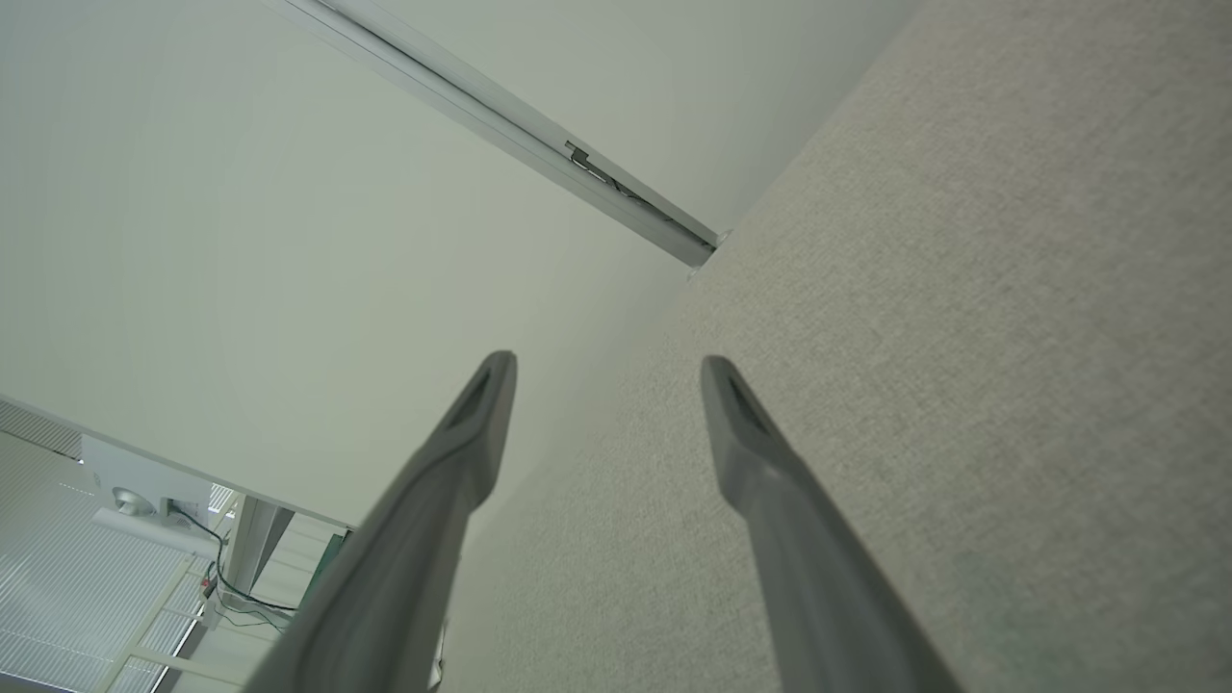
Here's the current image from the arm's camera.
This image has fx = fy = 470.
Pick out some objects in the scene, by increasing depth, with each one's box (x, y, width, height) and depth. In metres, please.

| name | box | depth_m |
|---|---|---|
| white partition panel | [0, 0, 687, 524] | 0.707 |
| white projector | [82, 435, 136, 123] | 1.392 |

